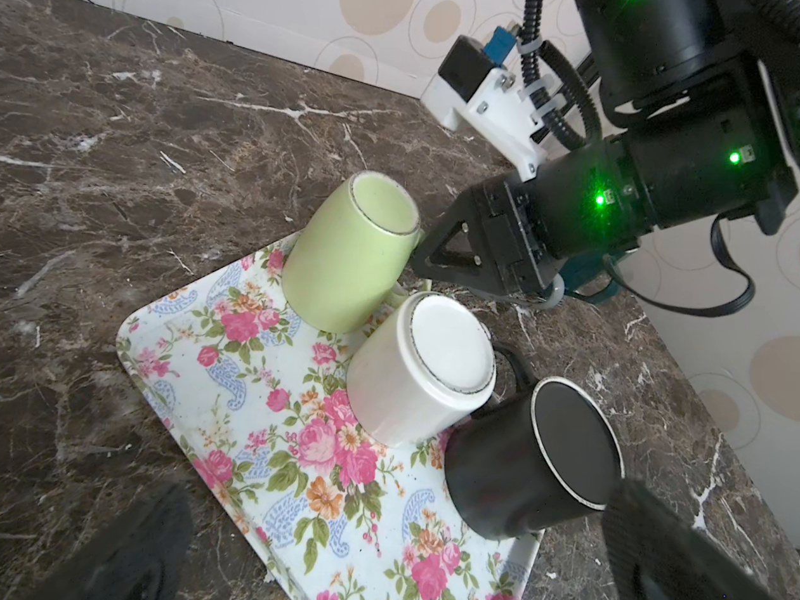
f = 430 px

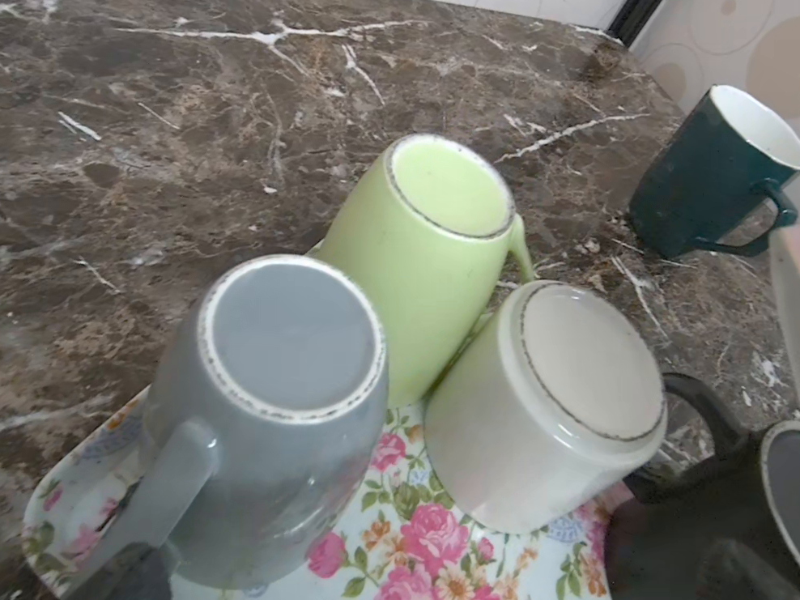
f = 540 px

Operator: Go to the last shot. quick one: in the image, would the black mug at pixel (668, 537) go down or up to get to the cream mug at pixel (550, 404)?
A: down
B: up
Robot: B
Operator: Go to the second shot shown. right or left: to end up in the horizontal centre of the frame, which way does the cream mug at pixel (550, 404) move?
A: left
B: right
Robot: A
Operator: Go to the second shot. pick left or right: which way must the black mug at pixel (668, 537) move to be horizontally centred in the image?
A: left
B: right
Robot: A
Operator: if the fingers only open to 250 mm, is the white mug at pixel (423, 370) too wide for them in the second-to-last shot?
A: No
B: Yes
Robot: A
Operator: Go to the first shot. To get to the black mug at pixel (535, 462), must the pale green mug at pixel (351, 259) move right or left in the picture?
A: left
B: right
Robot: B
